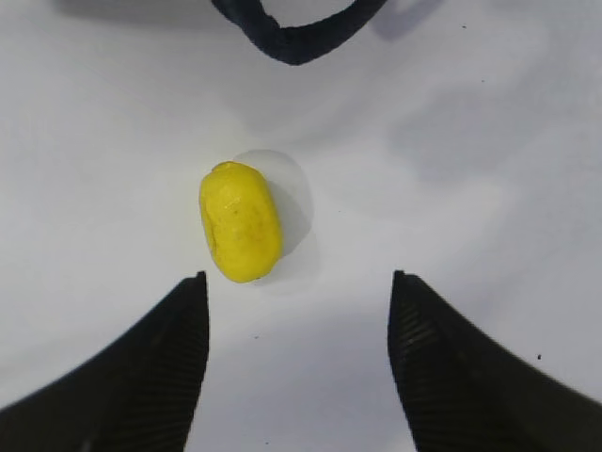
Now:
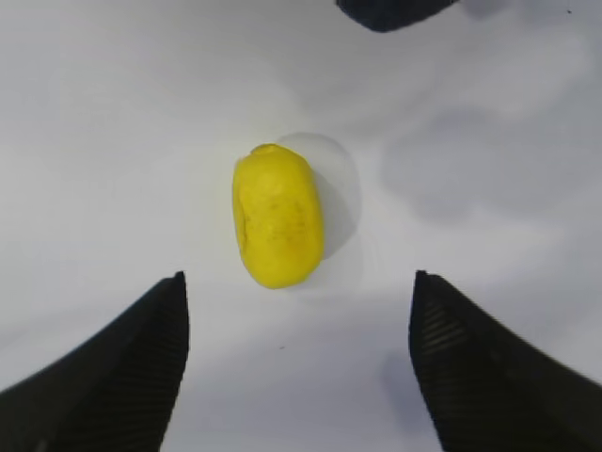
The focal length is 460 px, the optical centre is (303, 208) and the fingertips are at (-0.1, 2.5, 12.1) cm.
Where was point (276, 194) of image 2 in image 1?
[236, 201]
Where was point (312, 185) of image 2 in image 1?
[267, 191]
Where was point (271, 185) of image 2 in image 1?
[231, 195]
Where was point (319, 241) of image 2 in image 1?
[277, 237]
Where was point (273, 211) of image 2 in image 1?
[235, 216]
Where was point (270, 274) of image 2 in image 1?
[238, 270]
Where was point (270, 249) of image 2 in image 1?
[236, 248]
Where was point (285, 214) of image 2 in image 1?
[245, 217]
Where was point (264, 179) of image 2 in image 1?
[225, 190]
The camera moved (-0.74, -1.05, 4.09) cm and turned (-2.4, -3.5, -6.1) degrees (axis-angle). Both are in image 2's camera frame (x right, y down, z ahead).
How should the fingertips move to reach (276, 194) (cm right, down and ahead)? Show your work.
Same point in image 1: (236, 201)
Lens distortion: small
Corrected for the turn = (236, 201) rotated by (2.4, 3.5, 6.1) degrees = (266, 176)
Shift in y = 176 - 194 = -18 px
Pixels from centre = 176 - 208 = -32 px
Depth = (focal length × move down - pixels from centre × move ahead) / shift = (460 × (-1.05) - (-32) × 4.09) / (-18) = (-483 - (-130.88)) / (-18) = -352.12 / (-18) = 19.6 cm
Right of the camera = (x - centre x) × depth / focal length = (276 - 303) × 19.6 / 460 = -1.2 cm
Down from the camera = (y - centre y) × depth / focal length = (194 - 208) × 19.6 / 460 = -0.6 cm
From the fingertips = (right, down, depth) - fingertips = (-1.2, -0.6, 19.6) - (-0.1, 2.5, 12.1) = (-1.1, -3.1, 7.5) cm
Between the fingers? no
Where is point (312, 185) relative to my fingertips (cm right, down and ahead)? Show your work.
Same point in image 1: (267, 191)
Lens distortion: small
Corrected for the turn = (267, 191) rotated by (2.4, 3.5, 6.1) degrees = (298, 170)
Shift in y = 170 - 185 = -15 px
Pixels from centre = 170 - 208 = -38 px
Depth = (focal length × move down - pixels from centre × move ahead) / shift = (460 × (-1.05) - (-38) × 4.09) / (-15) = (-483 - (-155.42)) / (-15) = -327.58 / (-15) = 21.8 cm
Right of the camera = (x - centre x) × depth / focal length = (312 - 303) × 21.8 / 460 = 0.4 cm
Down from the camera = (y - centre y) × depth / focal length = (185 - 208) × 21.8 / 460 = -1.1 cm
From the fingertips = (right, down, depth) - fingertips = (0.4, -1.1, 21.8) - (-0.1, 2.5, 12.1) = (0.5, -3.6, 9.7) cm
Between the fingers? no
